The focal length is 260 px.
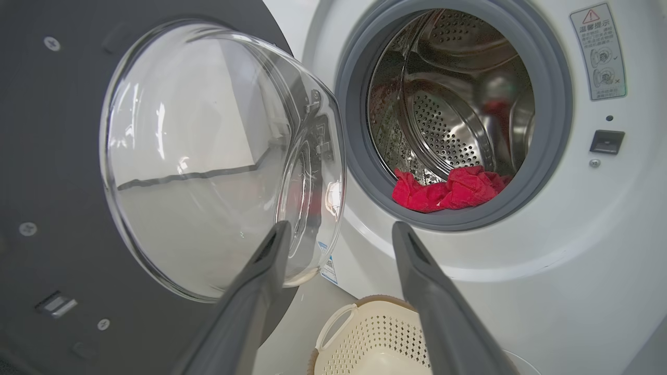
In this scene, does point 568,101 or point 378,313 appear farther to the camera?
point 378,313

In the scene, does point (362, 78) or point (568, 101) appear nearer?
point (568, 101)

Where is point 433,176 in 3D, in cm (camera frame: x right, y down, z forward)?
(28.7, -9.2, 71.7)

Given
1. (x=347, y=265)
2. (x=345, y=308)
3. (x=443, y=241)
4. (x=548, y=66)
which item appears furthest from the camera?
(x=347, y=265)

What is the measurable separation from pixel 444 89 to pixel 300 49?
1.332 ft

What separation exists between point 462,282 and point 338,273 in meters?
0.340

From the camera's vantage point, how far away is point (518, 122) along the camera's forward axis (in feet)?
1.809

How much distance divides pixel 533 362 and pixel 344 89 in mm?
513

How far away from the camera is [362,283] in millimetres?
607

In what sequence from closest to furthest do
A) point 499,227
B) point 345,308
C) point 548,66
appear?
1. point 548,66
2. point 499,227
3. point 345,308

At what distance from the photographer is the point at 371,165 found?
503mm

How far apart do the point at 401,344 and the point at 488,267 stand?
26.8cm

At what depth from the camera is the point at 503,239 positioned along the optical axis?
339mm

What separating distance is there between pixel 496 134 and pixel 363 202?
1.254ft

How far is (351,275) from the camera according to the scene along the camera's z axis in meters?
0.627

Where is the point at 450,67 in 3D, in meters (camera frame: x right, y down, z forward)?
(0.288, -0.342, 0.606)

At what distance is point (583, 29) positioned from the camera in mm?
206

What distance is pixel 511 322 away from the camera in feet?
1.191

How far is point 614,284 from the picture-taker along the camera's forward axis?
0.829ft

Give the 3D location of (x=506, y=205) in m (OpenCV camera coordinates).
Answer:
(0.221, -0.003, 0.317)

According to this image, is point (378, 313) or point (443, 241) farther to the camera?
point (378, 313)

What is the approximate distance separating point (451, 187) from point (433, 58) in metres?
0.373

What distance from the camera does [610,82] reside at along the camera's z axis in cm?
20.8
